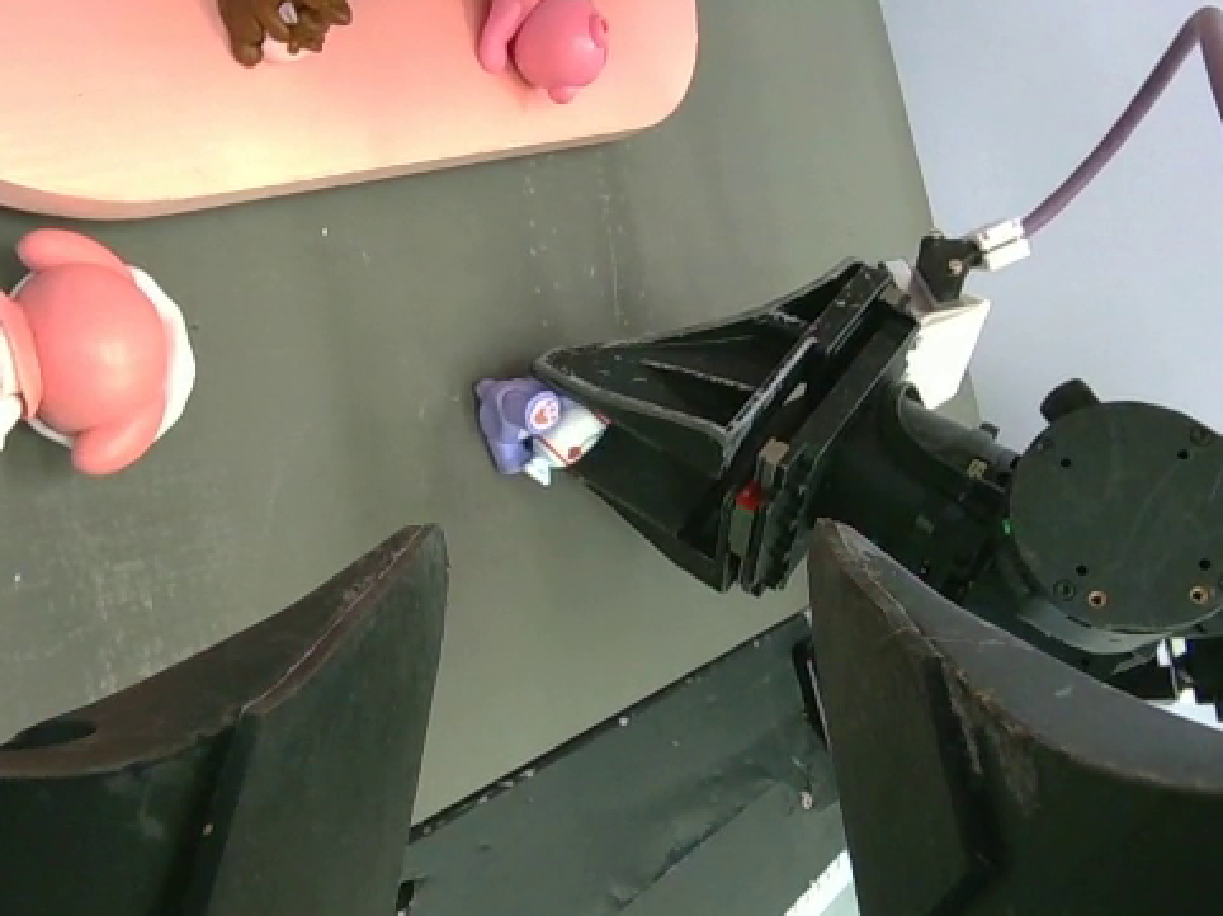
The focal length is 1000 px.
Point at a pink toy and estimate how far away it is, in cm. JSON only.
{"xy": [82, 353], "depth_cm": 22.6}
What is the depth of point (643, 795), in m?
0.39
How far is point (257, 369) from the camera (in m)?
0.30
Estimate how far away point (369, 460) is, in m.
0.32
